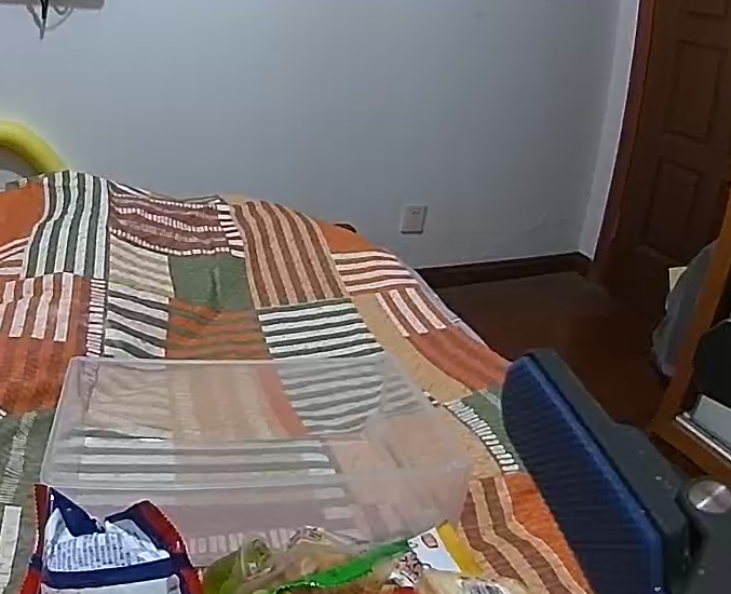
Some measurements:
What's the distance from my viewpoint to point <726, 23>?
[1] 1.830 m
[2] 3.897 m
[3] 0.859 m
1
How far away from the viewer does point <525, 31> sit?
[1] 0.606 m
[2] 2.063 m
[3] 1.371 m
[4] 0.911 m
2
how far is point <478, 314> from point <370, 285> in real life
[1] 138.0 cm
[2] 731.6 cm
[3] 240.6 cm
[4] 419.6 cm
1
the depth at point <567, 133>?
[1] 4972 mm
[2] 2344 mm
2
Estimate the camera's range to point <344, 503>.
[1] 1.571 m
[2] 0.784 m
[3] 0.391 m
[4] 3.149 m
3
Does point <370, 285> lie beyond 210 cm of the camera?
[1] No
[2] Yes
1
